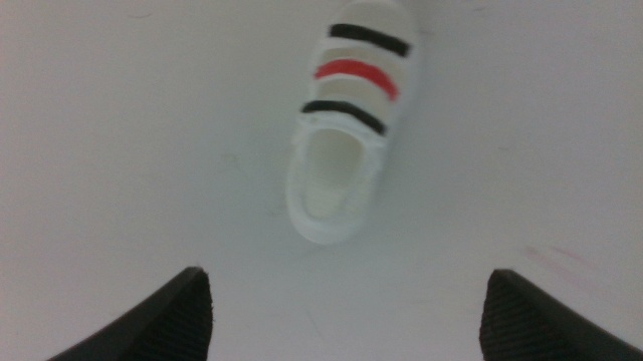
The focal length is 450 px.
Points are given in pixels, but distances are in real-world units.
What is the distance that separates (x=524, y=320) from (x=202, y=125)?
206 mm

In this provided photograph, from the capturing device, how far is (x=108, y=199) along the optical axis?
0.902 ft

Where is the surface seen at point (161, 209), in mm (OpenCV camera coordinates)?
(-90, 15, 266)

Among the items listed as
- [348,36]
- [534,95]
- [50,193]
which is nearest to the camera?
[348,36]

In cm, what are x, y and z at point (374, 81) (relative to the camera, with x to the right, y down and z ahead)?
(2.6, -4.5, 20.1)

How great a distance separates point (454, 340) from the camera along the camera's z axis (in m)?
0.24

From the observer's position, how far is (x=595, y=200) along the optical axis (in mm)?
235

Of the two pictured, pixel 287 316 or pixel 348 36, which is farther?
pixel 287 316

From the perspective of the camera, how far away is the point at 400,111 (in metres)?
0.25

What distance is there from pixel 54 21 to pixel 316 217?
203mm

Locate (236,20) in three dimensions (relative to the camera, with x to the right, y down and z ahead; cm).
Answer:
(-4.4, -9.2, 25.8)

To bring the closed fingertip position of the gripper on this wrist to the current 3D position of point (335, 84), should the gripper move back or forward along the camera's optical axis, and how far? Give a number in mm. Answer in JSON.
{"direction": "forward", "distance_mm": 91}

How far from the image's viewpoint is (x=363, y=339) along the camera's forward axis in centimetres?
25.0

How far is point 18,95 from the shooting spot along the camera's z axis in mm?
284

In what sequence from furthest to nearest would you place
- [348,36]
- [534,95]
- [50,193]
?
[50,193], [534,95], [348,36]

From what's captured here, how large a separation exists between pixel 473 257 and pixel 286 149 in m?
0.12

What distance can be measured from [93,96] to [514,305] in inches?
10.36

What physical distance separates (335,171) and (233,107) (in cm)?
7.0

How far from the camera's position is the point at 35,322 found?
0.919 ft

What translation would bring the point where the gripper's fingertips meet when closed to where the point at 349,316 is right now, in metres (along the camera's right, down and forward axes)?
(0.012, 0.042, 0.132)

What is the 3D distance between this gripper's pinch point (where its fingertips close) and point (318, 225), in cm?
12.8

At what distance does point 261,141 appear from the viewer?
0.840ft

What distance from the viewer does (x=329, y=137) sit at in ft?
0.74

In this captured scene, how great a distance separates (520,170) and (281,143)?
0.13 metres

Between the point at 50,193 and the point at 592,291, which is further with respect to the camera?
the point at 50,193

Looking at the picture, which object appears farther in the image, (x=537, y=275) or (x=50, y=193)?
(x=50, y=193)

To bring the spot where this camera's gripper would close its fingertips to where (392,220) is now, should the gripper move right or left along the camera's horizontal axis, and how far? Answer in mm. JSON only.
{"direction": "right", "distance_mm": 35}
